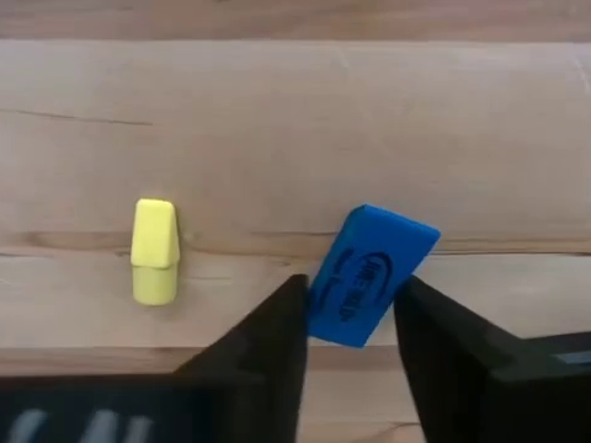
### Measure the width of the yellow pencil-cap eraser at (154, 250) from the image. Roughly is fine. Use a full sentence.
To grasp the yellow pencil-cap eraser at (154, 250), the gripper must open about 12 millimeters.

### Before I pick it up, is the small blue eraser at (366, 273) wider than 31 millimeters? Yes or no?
no

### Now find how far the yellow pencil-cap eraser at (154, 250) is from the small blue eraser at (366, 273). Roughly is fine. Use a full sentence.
The segment joining the small blue eraser at (366, 273) and the yellow pencil-cap eraser at (154, 250) has a length of 52 millimeters.

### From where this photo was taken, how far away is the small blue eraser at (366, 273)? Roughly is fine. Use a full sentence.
Seen from the camera, the small blue eraser at (366, 273) lies at a depth of 95 millimeters.

